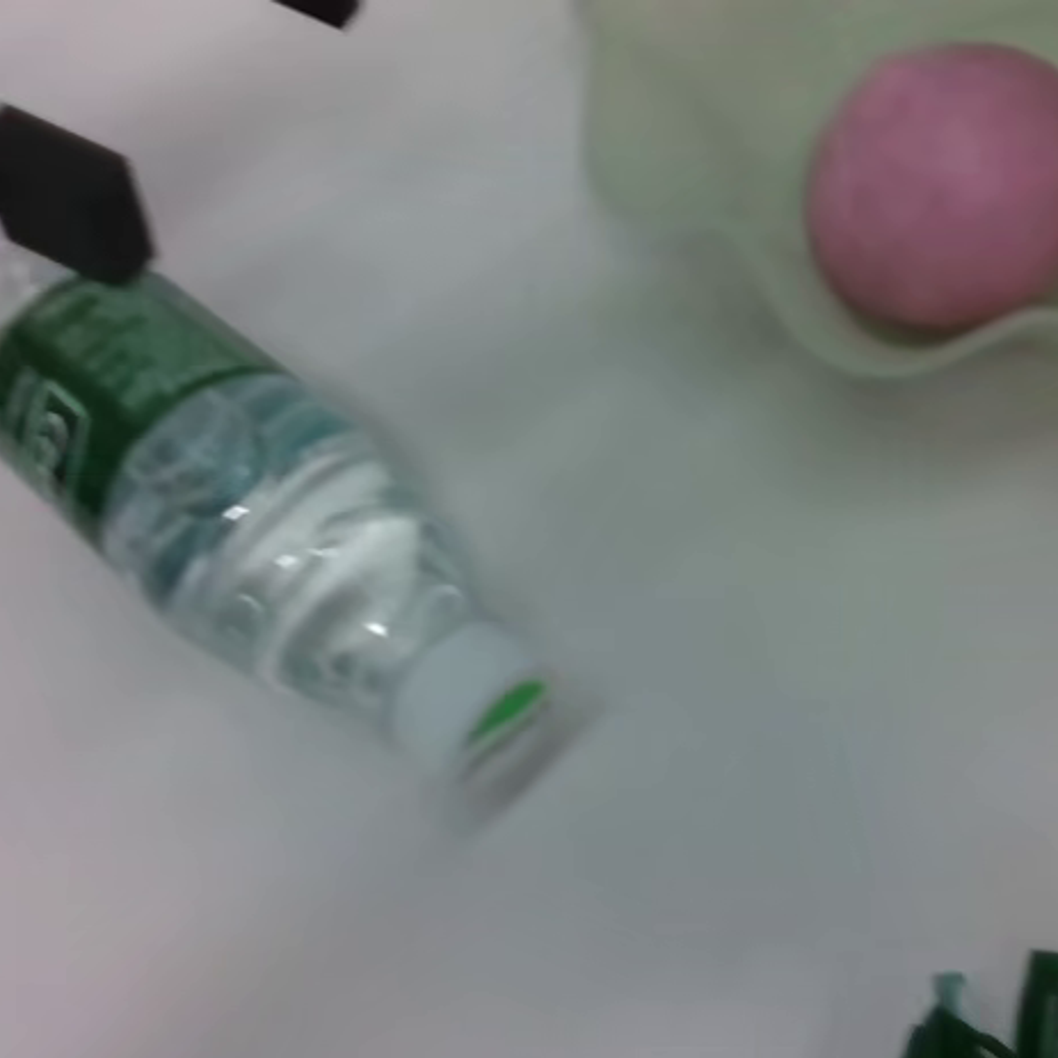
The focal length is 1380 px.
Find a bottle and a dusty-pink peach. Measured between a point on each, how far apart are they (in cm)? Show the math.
Bottle: at (220, 490), depth ≈ 28.6 cm
Dusty-pink peach: at (954, 179), depth ≈ 28.8 cm
Gap across the image ≈ 16.4 cm
Depth gap = 28.8 - 28.6 = 0.2 cm
Straight-line distance = sqrt(gap across the image^2 + depth gap^2) = sqrt(16.4^2 + 0.2^2) = 16.4 cm
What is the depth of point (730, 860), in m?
0.283
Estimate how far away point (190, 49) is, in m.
0.438
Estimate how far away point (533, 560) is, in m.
0.325
